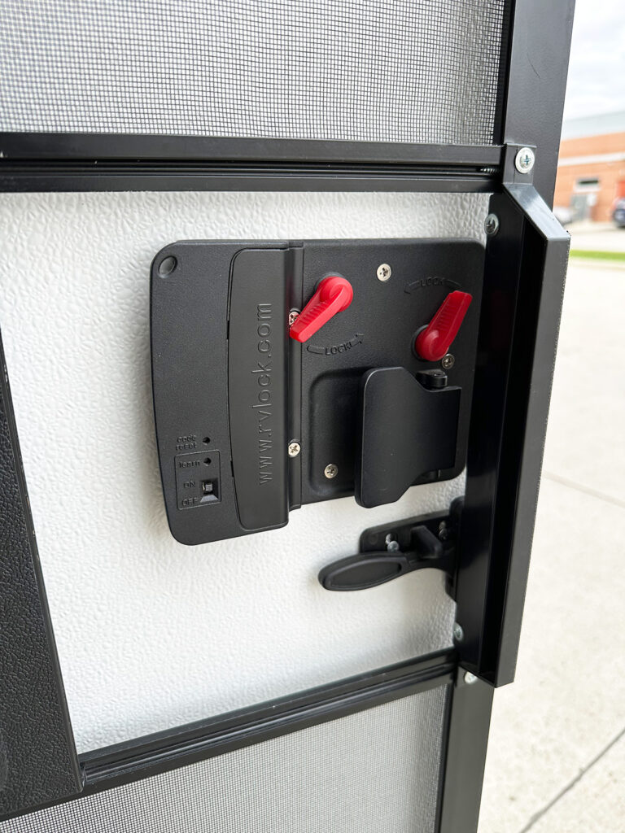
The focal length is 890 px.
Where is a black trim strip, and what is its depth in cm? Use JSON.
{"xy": [260, 721], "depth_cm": 46.8}
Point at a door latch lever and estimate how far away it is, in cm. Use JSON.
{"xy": [398, 551], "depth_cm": 47.9}
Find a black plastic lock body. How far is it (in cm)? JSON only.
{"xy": [286, 377], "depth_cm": 41.1}
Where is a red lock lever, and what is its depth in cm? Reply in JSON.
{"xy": [443, 327], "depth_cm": 43.1}
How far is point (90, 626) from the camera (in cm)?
42.1
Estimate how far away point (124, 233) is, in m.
0.373
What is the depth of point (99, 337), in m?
0.381
